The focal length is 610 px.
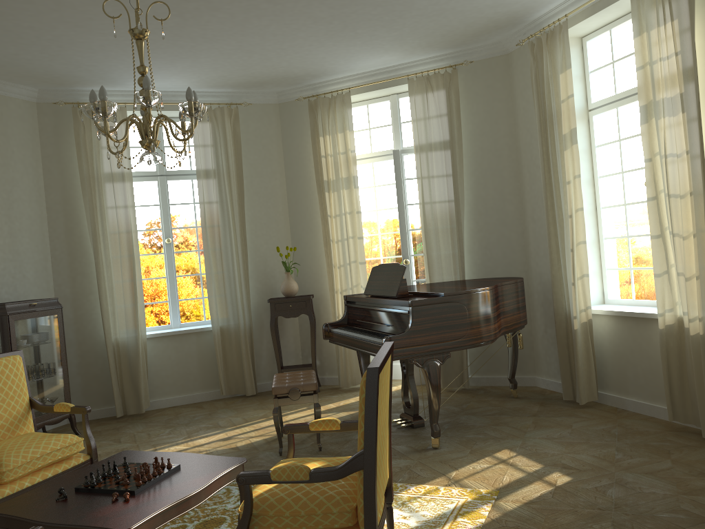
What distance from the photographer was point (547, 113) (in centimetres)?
561

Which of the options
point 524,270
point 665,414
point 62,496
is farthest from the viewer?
point 524,270

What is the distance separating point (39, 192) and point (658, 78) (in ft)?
19.7

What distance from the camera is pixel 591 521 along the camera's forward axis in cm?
325

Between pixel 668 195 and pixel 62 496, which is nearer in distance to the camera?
pixel 62 496

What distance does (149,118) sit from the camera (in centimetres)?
318

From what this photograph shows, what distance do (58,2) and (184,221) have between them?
3.21m

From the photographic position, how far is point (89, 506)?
9.12 ft

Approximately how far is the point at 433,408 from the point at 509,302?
1328mm

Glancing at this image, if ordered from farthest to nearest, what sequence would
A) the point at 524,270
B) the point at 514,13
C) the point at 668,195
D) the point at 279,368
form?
the point at 279,368
the point at 524,270
the point at 514,13
the point at 668,195

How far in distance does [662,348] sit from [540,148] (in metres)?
2.12

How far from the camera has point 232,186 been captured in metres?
7.13

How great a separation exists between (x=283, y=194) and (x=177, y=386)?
2.61 metres

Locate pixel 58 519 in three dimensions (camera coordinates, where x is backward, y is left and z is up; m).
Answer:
(-2.66, 1.28, -1.11)

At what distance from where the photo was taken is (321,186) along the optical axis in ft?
23.6

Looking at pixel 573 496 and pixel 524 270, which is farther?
pixel 524 270

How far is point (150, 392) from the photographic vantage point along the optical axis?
6940 millimetres

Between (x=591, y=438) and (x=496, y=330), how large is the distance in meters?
1.07

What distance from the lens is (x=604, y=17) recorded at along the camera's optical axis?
5.31 metres

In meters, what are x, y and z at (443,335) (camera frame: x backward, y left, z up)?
(-4.66, -0.69, -0.54)

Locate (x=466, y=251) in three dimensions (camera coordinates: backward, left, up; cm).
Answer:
(-666, -124, 15)

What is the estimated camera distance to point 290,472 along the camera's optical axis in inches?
93.5

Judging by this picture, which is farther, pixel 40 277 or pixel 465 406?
pixel 40 277
